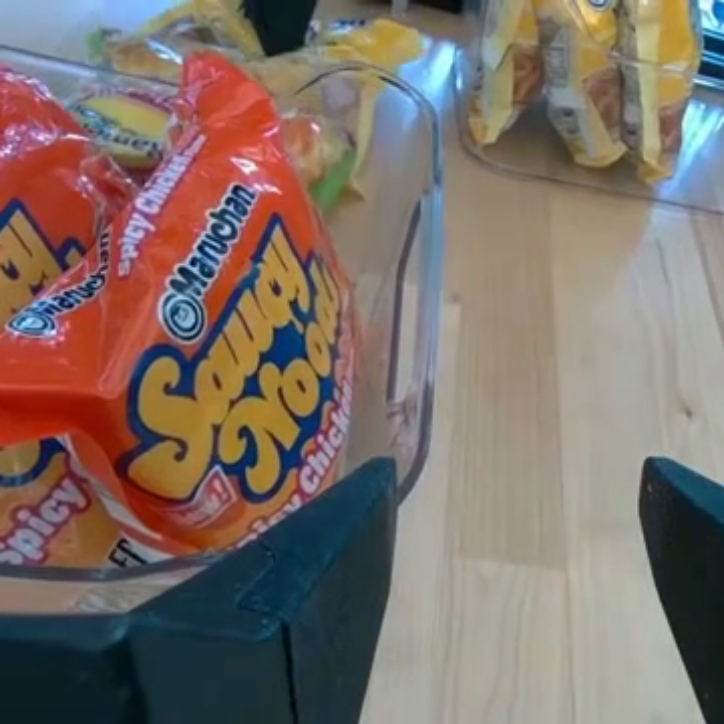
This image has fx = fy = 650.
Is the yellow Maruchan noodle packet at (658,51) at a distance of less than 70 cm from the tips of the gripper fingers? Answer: yes
